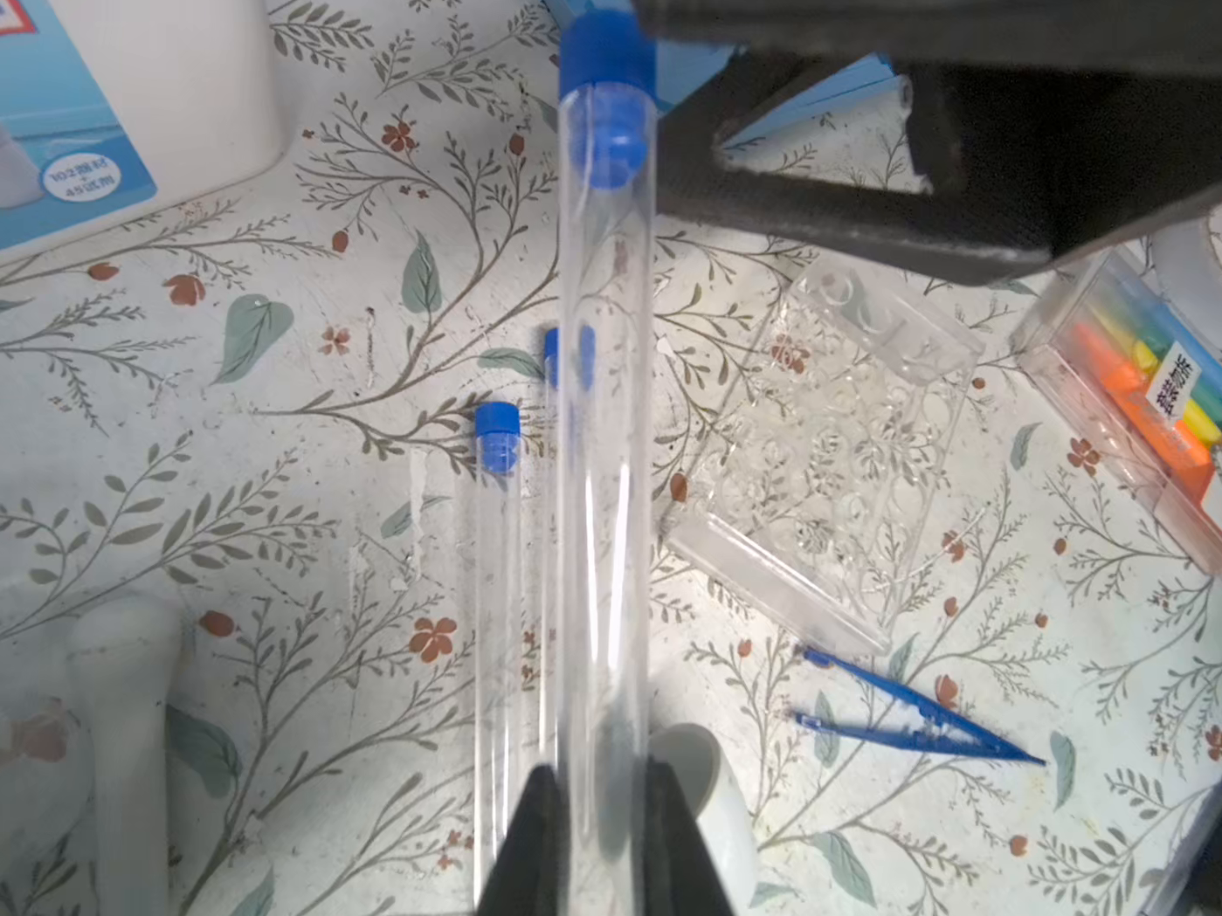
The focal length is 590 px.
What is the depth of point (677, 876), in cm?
7.0
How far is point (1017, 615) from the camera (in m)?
0.25
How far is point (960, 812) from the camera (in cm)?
22.3
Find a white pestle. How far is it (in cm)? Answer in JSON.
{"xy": [128, 634], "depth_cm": 15.1}
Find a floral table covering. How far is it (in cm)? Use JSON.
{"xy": [169, 412], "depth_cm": 18.7}
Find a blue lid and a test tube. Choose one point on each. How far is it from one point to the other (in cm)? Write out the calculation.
Blue lid: pixel (606, 44), depth ≈ 8.6 cm
Test tube: pixel (606, 118), depth ≈ 8.6 cm
Gap across the image ≈ 1.0 cm
Depth gap = 8.6 - 8.6 = 0.0 cm
Distance = √(gap across the image² + depth gap²) = √(1.0² + 0.0²) = 1.0 cm
